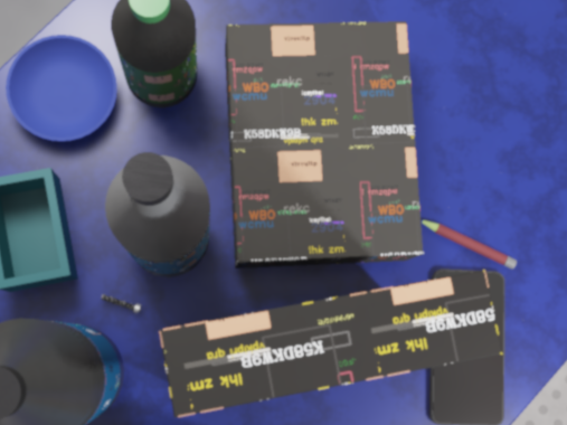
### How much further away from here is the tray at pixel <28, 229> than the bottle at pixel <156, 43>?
0.112 metres

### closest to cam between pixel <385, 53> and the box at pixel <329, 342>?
the box at pixel <329, 342>

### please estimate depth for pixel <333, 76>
0.781 metres

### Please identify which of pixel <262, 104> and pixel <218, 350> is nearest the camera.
pixel <218, 350>

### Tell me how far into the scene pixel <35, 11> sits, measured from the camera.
1.351 metres

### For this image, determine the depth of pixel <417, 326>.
0.528 metres

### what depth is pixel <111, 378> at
0.681 metres

